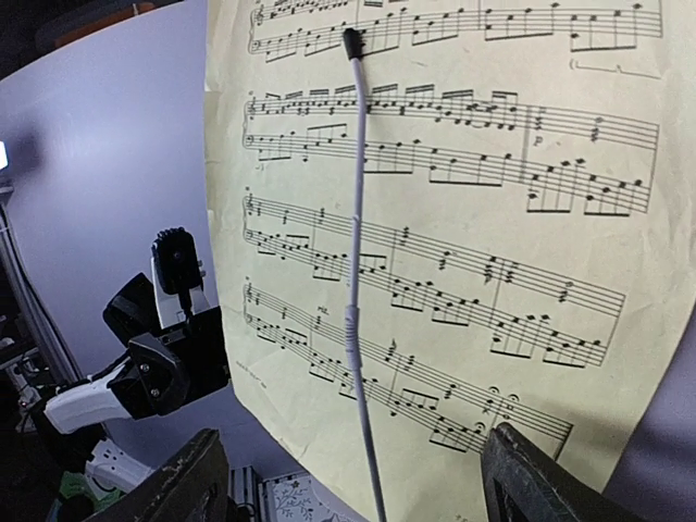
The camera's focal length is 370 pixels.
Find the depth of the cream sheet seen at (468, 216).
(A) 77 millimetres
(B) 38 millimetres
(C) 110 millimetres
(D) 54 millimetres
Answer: C
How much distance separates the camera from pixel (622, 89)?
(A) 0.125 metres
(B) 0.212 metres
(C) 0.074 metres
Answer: C
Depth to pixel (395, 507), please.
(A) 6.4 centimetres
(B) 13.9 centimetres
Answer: B
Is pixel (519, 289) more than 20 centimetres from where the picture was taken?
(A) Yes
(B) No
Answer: B
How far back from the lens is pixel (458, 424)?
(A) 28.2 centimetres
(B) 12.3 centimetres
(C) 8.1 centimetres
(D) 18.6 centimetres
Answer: B
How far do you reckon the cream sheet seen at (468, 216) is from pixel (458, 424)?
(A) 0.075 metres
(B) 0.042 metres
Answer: A
